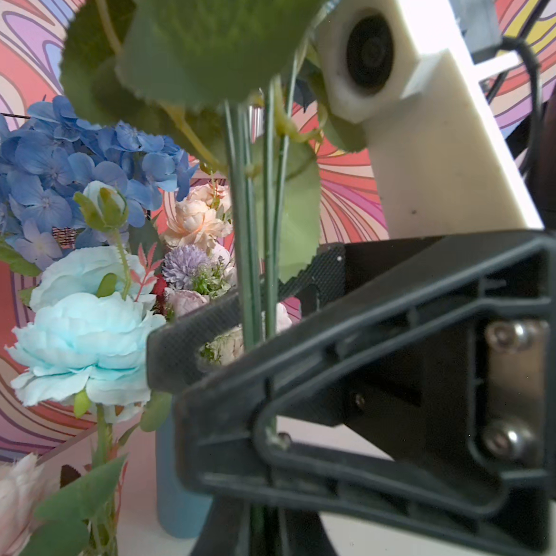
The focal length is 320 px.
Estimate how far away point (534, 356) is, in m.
0.067
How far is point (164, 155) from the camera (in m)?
0.259
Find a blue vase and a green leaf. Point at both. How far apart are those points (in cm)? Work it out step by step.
Blue vase: at (183, 508), depth ≈ 41.4 cm
Green leaf: at (56, 541), depth ≈ 13.0 cm
Offset across the image ≈ 18.4 cm
Depth offset = 41.4 - 13.0 = 28.4 cm
Total distance = √(offset across the image² + depth offset²) = √(18.4² + 28.4²) = 33.8 cm
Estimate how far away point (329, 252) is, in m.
0.121
